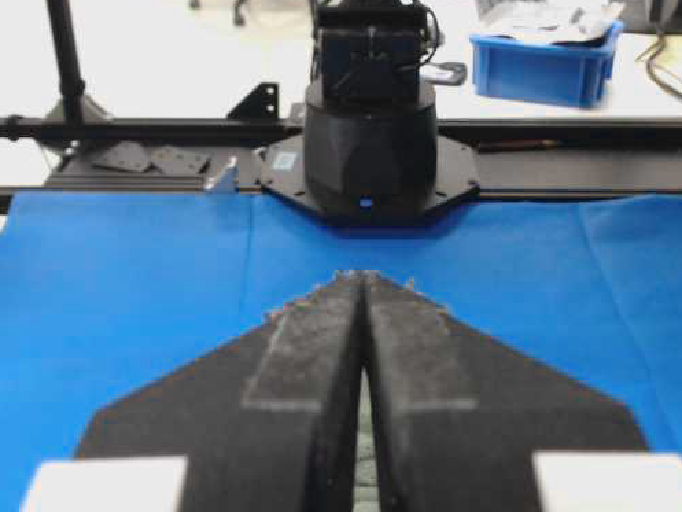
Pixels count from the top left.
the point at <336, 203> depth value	0.755 m
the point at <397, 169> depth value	0.755 m
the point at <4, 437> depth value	0.533 m
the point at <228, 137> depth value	0.914 m
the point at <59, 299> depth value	0.657 m
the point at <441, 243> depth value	0.730 m
